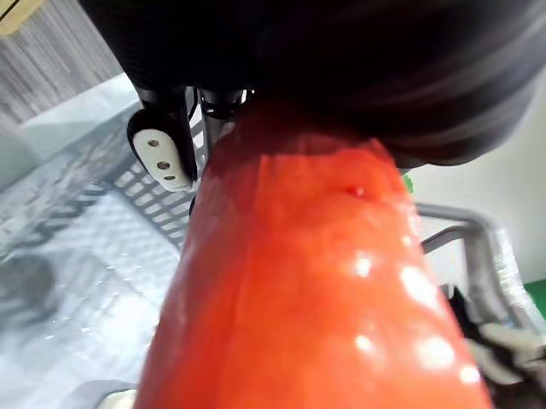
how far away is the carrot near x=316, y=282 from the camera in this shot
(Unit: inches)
Depth: 2.3 in.

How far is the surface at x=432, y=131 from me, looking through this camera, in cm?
7.1 cm or so.

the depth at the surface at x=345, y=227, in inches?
Roughly 2.4 in.

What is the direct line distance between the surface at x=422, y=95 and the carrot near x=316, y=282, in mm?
Looks like 51 mm.

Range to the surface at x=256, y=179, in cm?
It's about 7.0 cm away.

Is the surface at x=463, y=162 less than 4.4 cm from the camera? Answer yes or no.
no

